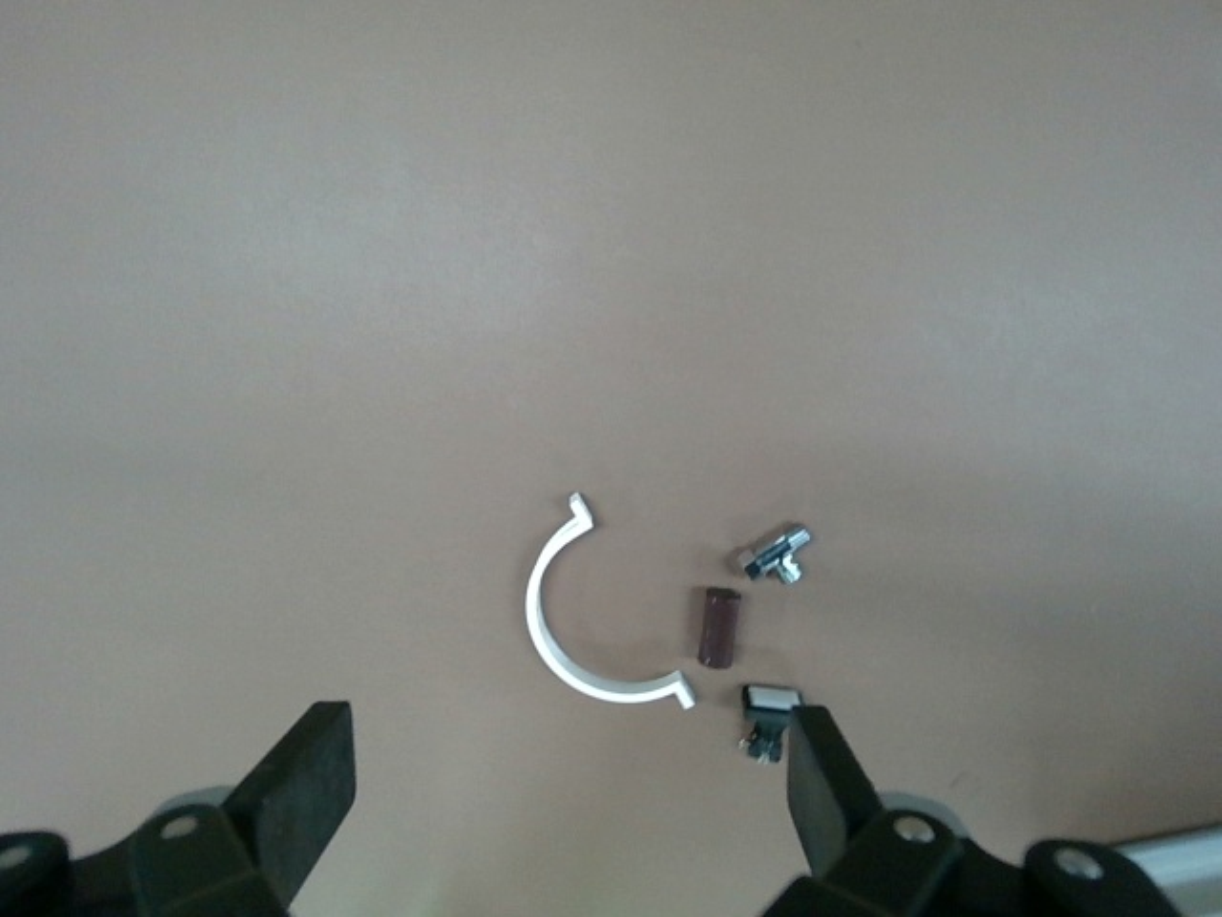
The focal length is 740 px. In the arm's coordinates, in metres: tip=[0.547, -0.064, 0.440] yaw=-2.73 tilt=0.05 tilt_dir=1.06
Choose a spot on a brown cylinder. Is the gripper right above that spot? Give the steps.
Brown cylinder: pixel (718, 629)
Spot straight below the gripper: (628, 477)
Gap right in the picture: about 0.070 m
Gap up in the picture: about -0.121 m
Picture right, in the arm's axes = (cos(yaw), sin(yaw)) = (cos(-2.73), sin(-2.73)) = (-0.916, -0.400)
Picture up, in the arm's axes = (-sin(yaw), cos(yaw)) = (0.400, -0.916)
Move = gap right * picture right + gap up * picture up = 0.070 * (-0.916, -0.400) + (-0.121) * (0.400, -0.916) = (-0.113, 0.083) m
Target = tip + move = (0.547, -0.064) + (-0.113, 0.083) = (0.434, 0.019) m
Distance to move = sqrt((-0.113)^2 + 0.083^2) = 0.140 m
Lined up (within 0.02 m)? 0.140 >= 0.02, so no
